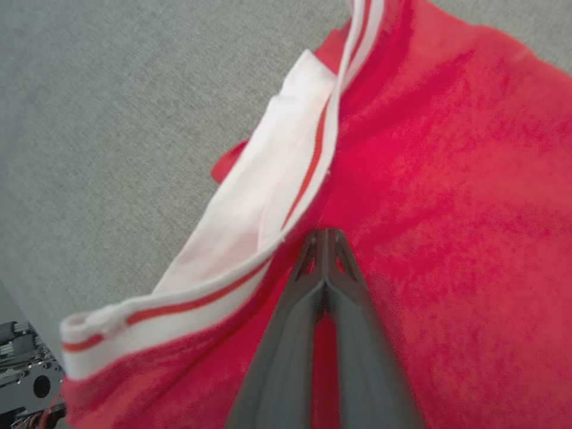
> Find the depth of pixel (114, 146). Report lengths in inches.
About 6.0 in
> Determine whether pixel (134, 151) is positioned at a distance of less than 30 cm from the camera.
Yes
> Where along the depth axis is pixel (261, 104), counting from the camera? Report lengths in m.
About 0.134 m
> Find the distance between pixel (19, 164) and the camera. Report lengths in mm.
About 174 mm
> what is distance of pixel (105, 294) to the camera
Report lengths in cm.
About 14.3 cm
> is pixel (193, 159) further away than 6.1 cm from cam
Yes
